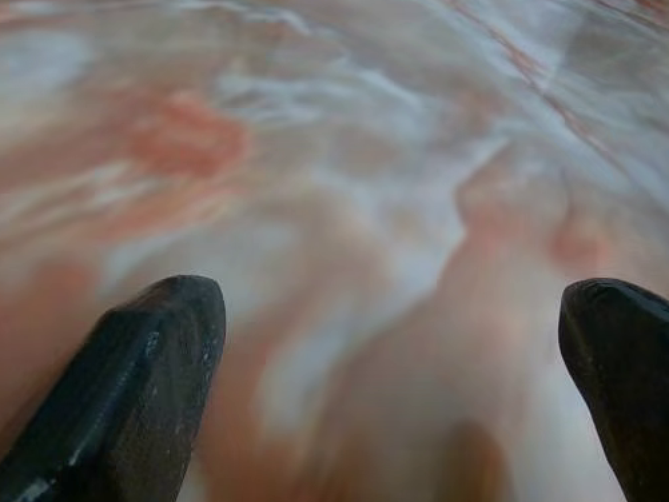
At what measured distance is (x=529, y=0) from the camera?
39.8cm

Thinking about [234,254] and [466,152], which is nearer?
[234,254]

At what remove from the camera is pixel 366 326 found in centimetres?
13.1

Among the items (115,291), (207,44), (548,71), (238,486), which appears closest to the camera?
(238,486)

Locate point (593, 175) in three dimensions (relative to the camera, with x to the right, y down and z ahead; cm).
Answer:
(10.7, -3.1, 22.0)

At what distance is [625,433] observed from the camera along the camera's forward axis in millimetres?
79

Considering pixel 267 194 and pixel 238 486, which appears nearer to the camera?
pixel 238 486

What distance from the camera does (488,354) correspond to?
0.13 meters

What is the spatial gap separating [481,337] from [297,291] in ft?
0.16

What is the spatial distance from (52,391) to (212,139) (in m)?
0.12

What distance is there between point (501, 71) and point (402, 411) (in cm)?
21.9

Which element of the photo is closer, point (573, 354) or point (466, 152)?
point (573, 354)

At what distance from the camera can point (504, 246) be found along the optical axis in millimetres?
168

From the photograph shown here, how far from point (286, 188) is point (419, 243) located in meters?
0.04

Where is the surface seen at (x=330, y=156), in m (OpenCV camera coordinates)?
(-0.001, -0.031, 0.180)

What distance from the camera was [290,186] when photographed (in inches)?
6.43

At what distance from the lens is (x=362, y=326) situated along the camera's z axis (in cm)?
13.1

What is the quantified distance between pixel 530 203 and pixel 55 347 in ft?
0.51

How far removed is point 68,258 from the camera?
0.12m

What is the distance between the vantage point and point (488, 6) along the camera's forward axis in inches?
14.07

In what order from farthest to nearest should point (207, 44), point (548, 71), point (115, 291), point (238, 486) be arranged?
point (548, 71)
point (207, 44)
point (115, 291)
point (238, 486)

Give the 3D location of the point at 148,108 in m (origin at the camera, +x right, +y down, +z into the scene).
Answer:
(-0.058, -0.045, 0.174)

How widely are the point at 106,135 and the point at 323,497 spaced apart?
0.12m
